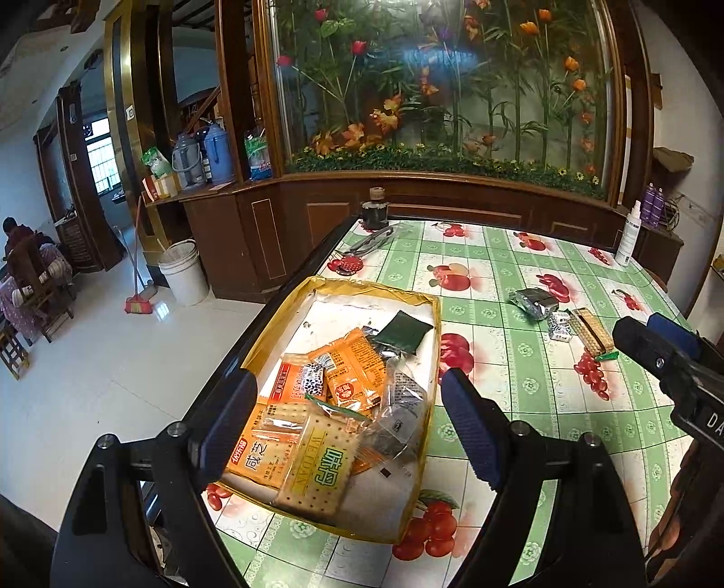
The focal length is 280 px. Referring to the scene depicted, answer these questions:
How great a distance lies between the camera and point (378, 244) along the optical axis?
554mm

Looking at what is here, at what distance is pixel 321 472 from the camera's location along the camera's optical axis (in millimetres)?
183

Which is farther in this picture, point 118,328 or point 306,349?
point 118,328

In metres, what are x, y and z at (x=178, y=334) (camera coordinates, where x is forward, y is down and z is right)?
(1.502, 0.239, -1.053)

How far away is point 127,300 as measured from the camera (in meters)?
1.724

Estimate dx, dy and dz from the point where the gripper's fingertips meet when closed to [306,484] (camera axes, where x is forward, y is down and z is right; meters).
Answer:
(0.046, 0.109, -0.031)

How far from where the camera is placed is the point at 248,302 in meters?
1.708

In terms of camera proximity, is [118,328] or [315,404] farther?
[118,328]

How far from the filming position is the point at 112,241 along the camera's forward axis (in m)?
2.504

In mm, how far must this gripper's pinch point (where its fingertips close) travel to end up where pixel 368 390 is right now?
136

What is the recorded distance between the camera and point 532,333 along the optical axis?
1.073 ft

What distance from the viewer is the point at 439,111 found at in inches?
40.17

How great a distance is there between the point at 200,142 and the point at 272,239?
0.756 meters

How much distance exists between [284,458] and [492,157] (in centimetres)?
138.1

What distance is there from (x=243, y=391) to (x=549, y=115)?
154.8cm

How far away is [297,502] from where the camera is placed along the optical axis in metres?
0.169

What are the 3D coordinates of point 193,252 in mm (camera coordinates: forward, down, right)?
(1613, -287, -1006)

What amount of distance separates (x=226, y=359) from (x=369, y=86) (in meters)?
1.276

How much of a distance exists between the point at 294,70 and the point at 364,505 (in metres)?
1.560

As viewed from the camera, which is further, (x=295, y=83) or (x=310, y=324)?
(x=295, y=83)

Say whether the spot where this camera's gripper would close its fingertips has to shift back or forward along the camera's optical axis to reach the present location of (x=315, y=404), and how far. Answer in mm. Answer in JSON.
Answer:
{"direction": "forward", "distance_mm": 87}

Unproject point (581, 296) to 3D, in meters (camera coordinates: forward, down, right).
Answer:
(0.373, 0.001, 0.422)

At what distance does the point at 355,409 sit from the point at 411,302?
0.575 feet

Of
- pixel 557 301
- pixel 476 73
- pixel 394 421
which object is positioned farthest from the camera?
pixel 476 73

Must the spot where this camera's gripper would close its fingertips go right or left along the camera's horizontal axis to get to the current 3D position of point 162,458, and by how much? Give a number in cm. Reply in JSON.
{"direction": "left", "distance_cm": 5.1}

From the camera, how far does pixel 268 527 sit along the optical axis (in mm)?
170

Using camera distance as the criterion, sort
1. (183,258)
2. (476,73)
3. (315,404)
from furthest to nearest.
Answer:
(183,258) → (476,73) → (315,404)
